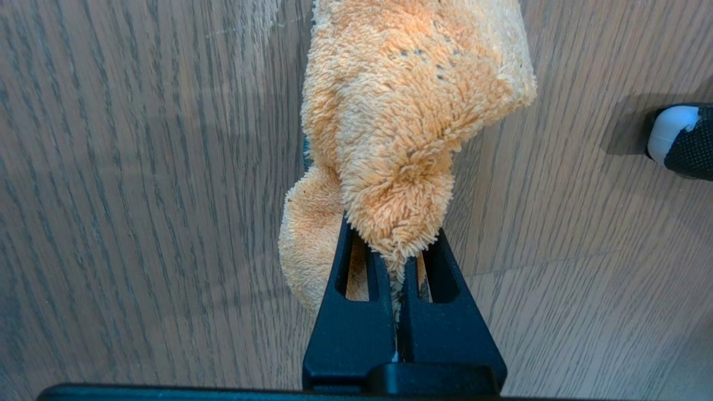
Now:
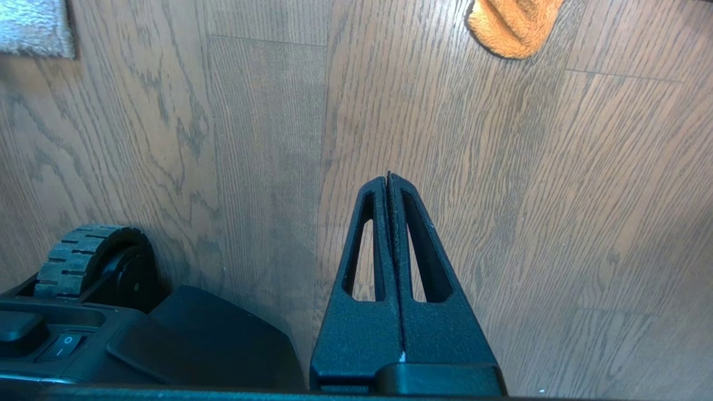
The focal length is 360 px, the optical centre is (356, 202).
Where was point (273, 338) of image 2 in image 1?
out of view
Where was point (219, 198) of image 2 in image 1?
out of view
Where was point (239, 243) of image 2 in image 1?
out of view
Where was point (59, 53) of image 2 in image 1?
out of view
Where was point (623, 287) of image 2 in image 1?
out of view
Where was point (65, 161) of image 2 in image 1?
out of view
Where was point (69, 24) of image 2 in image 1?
out of view
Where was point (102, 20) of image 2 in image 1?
out of view
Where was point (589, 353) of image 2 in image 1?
out of view
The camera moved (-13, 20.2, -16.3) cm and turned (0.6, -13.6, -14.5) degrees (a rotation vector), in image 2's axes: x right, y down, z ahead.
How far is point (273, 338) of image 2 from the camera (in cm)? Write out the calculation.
In image 1: out of view, so can't triangulate
Estimated depth: about 48.6 cm
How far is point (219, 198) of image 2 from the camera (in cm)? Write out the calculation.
In image 1: out of view, so can't triangulate
Estimated depth: about 46.1 cm
